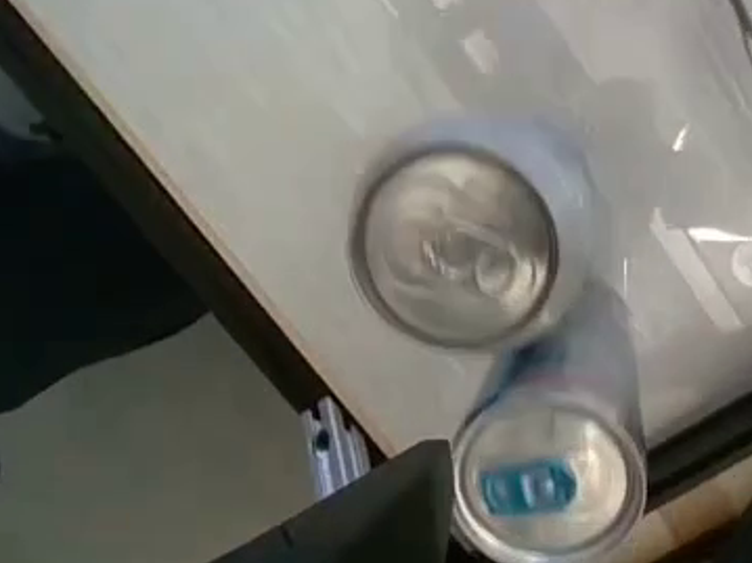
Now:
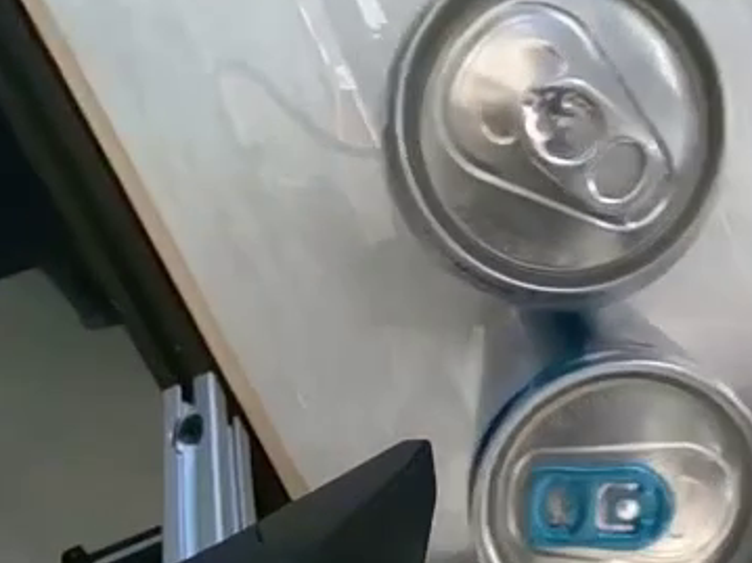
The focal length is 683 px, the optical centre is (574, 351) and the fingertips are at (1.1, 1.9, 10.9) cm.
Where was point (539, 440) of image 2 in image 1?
[482, 455]
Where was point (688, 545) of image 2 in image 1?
[596, 509]
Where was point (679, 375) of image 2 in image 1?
[568, 405]
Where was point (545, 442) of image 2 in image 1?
[486, 455]
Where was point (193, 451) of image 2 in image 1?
[326, 455]
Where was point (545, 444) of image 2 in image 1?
[487, 457]
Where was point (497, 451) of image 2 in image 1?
[459, 463]
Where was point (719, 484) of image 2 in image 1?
[608, 469]
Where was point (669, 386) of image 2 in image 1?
[561, 413]
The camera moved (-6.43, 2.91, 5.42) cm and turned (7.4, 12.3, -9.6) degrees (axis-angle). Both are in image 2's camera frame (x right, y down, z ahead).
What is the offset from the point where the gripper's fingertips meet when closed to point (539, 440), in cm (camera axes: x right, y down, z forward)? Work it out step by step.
Match in image 1: (482, 455)
Lens distortion: small
With the camera's turn undone = (482, 455) rotated by (-7.4, -12.3, 9.6) degrees = (296, 525)
Disparity in x = 296 - 539 = -243 px
Pixels from centre = 296 - 574 = -278 px
Depth = (focal length * move right - pixels from centre * move ahead) / disparity = (683 * (-6.43) - (-278) * 5.42) / (-243) = (-4391.69 - (-1506.76)) / (-243) = -2884.93 / (-243) = 11.9 cm
Right of the camera = (x - centre x) * depth / focal length = (539 - 574) * 11.9 / 683 = -0.6 cm
Down from the camera = (y - centre y) * depth / focal length = (440 - 351) * 11.9 / 683 = 1.6 cm
From the fingertips = (right, down, depth) - fingertips = (-0.6, 1.6, 11.9) - (1.1, 1.9, 10.9) = (-1.7, -0.3, 1.0) cm
Would the fingertips close on that exact spot? maybe
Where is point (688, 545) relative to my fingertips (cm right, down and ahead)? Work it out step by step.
Match in image 1: (596, 509)
Lens distortion: small
With the camera's turn undone = (596, 509) rotated by (-7.4, -12.3, 9.6) degrees = (410, 599)
Disparity in x = 410 - 688 = -278 px
Pixels from centre = 410 - 574 = -164 px
Depth = (focal length * move right - pixels from centre * move ahead) / disparity = (683 * (-6.43) - (-164) * 5.42) / (-278) = (-4391.69 - (-888.88)) / (-278) = -3502.81 / (-278) = 12.6 cm
Right of the camera = (x - centre x) * depth / focal length = (688 - 574) * 12.6 / 683 = 2.1 cm
Down from the camera = (y - centre y) * depth / focal length = (545 - 351) * 12.6 / 683 = 3.6 cm
From the fingertips = (right, down, depth) - fingertips = (2.1, 3.6, 12.6) - (1.1, 1.9, 10.9) = (1.0, 1.7, 1.7) cm
Would the fingertips close on that exact spot? no
